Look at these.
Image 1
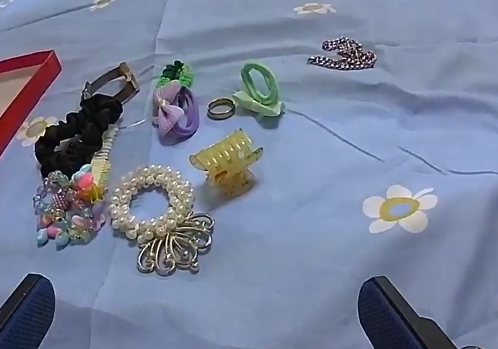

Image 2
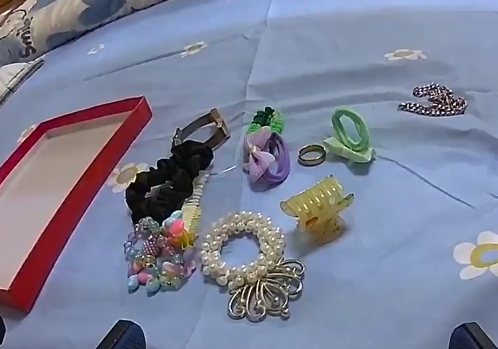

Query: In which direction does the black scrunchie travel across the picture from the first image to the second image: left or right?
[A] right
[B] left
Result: A
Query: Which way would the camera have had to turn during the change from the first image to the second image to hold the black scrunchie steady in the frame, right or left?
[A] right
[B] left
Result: A
